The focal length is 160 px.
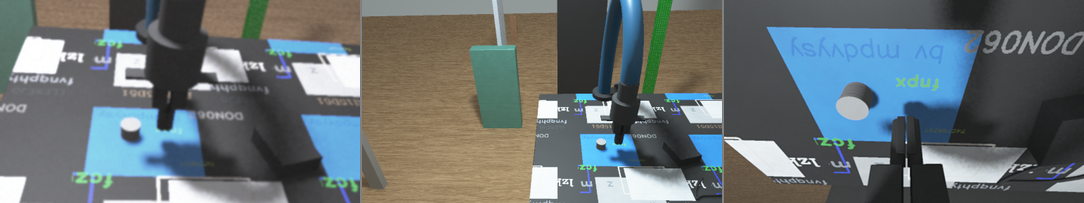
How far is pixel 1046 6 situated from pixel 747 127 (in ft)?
1.073

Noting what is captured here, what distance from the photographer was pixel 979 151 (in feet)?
0.734

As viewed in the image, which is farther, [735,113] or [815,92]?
[735,113]

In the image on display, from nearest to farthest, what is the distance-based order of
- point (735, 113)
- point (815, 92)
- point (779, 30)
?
point (779, 30)
point (815, 92)
point (735, 113)

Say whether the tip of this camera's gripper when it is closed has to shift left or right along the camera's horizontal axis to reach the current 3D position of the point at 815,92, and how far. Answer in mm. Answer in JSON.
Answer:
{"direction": "left", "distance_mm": 93}

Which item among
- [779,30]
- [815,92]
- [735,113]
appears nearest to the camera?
[779,30]

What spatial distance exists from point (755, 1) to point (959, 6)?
143 millimetres

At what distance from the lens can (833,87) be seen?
15.8 centimetres

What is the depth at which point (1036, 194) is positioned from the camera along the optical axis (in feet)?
1.833

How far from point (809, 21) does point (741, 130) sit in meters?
0.193

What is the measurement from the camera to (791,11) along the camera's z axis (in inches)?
4.51

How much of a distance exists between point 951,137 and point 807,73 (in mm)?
178

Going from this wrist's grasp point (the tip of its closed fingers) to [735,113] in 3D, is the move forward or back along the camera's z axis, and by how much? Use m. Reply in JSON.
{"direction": "forward", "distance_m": 0.041}

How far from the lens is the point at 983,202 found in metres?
0.539

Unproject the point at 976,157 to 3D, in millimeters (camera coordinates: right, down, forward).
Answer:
(107, 83, 234)

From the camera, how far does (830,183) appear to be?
30.9 cm

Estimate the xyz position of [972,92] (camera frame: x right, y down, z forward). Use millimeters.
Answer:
(68, -9, 157)

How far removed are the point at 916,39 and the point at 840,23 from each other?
59 mm

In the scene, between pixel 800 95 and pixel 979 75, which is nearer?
pixel 979 75

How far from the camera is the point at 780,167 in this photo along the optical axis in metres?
0.270

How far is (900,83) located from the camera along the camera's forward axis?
15.2cm

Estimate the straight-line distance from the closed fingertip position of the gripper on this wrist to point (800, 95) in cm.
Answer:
11.6

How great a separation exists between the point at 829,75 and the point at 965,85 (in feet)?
0.428

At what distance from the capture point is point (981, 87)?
0.503ft

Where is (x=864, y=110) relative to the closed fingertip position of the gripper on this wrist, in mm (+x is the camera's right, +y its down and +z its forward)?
(-38, -12, 0)

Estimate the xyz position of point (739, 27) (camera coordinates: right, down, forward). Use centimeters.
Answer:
(-12.8, -5.7, 12.3)
